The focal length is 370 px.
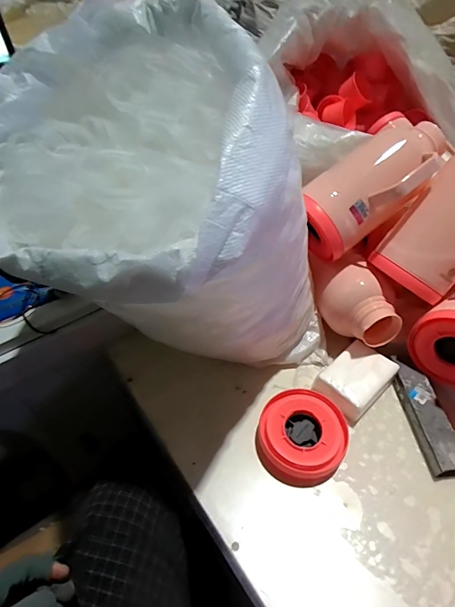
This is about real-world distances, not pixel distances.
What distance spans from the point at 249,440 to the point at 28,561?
1.043ft

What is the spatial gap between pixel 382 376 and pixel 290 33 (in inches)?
28.56

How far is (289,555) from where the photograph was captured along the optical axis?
47.2 centimetres

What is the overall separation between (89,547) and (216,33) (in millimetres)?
605

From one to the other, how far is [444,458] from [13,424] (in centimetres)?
70.6

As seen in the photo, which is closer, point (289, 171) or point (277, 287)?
point (289, 171)

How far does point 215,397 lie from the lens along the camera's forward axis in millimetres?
624

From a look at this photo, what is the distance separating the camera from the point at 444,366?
59.9 cm

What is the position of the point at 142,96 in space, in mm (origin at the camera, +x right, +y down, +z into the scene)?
(-105, -257, 454)

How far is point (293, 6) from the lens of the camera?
0.817m

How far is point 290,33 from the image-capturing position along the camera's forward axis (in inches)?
30.59

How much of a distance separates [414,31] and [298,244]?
83.6 centimetres

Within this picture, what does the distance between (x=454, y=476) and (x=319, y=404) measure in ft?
0.695

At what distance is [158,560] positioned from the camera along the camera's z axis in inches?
18.07

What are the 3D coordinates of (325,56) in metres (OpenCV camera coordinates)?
(0.286, -0.722, 1.066)

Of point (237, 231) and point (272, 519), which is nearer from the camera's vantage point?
point (237, 231)

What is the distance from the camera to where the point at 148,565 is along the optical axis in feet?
1.449

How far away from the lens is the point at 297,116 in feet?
2.416

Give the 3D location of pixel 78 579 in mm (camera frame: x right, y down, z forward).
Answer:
(-175, 325, 431)

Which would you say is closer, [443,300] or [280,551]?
[280,551]

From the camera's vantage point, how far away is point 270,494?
0.525 metres

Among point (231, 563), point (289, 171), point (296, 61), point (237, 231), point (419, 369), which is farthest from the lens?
point (296, 61)

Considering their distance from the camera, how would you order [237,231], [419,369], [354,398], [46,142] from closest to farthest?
[237,231] < [46,142] < [354,398] < [419,369]
